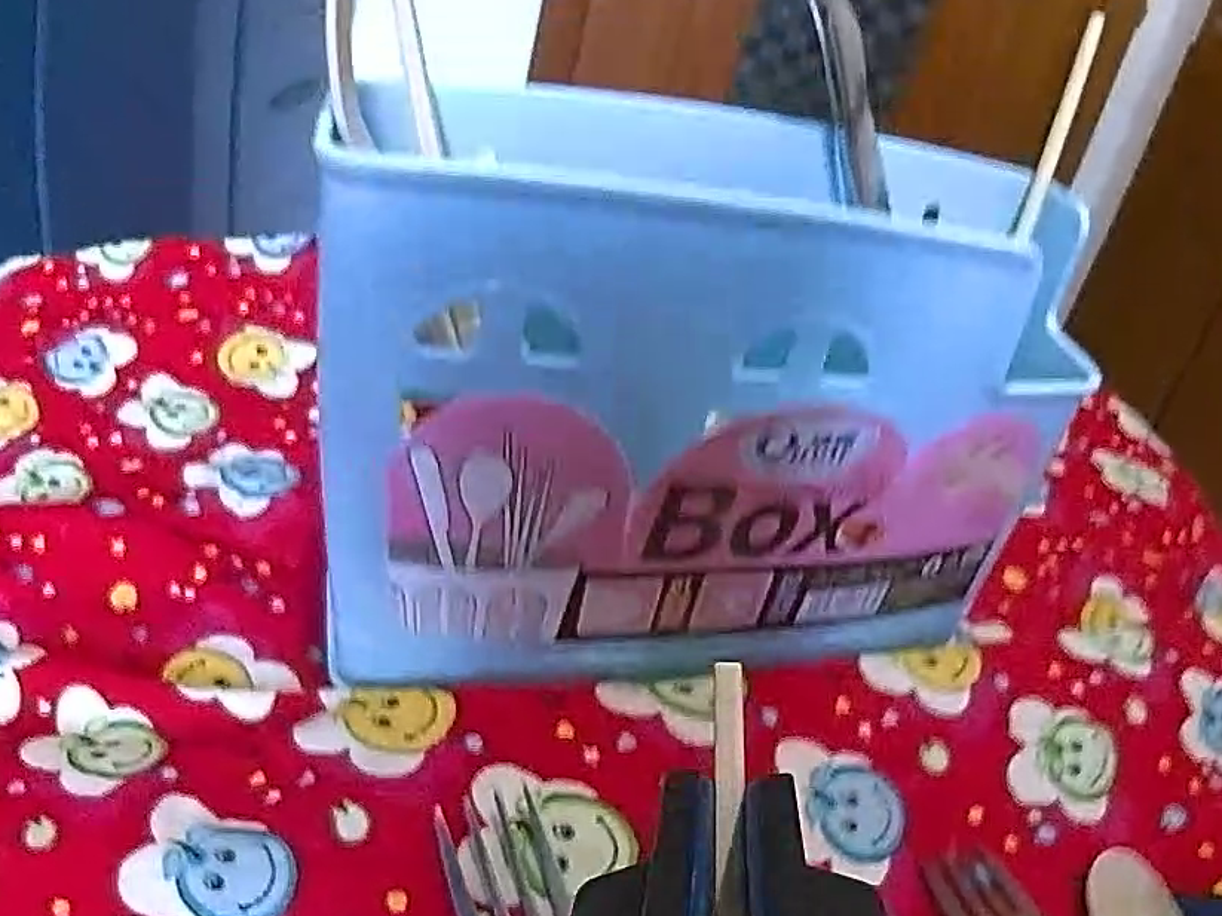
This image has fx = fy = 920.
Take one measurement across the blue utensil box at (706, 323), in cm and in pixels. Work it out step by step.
Actual size ≈ 14.1 cm
Edges: (703, 105), (711, 664)
Size in the image = √((711 − 703)² + (664 − 105)²) = 559 px
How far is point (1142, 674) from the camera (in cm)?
27.7
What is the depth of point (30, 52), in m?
0.45
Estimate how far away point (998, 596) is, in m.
0.32
